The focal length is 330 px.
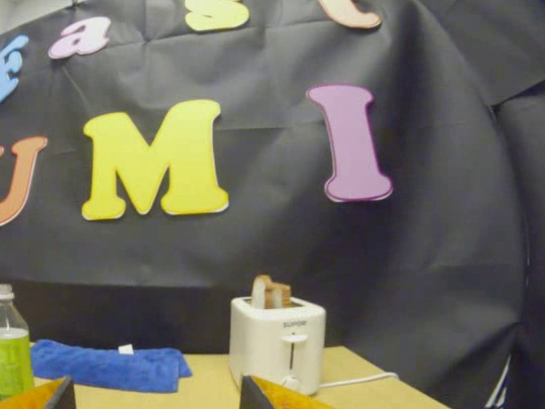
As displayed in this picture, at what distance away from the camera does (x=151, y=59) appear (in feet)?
2.65

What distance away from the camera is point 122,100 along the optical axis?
2.467 ft

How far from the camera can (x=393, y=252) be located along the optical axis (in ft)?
2.21

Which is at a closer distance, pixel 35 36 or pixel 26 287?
pixel 26 287

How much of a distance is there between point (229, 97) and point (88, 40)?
59.6cm

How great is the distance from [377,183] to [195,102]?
1.559 ft

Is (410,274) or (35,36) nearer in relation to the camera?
(410,274)

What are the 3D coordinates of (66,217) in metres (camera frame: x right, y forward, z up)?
(-0.486, 0.650, -0.026)

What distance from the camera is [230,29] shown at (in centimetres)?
84.5

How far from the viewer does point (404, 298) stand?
65.5 centimetres

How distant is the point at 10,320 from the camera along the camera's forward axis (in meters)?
0.24

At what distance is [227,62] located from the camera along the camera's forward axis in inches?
31.54

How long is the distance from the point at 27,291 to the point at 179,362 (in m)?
0.43

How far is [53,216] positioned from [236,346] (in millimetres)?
557

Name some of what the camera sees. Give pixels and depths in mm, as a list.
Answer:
- white toaster (277, 339): 412 mm
- blue towel (107, 365): 466 mm
- bottle (5, 356): 209 mm

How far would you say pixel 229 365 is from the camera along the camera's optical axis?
55.5 centimetres

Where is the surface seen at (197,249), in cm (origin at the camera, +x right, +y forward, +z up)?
(-15.7, 65.5, -10.8)

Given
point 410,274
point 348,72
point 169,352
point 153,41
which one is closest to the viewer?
point 169,352
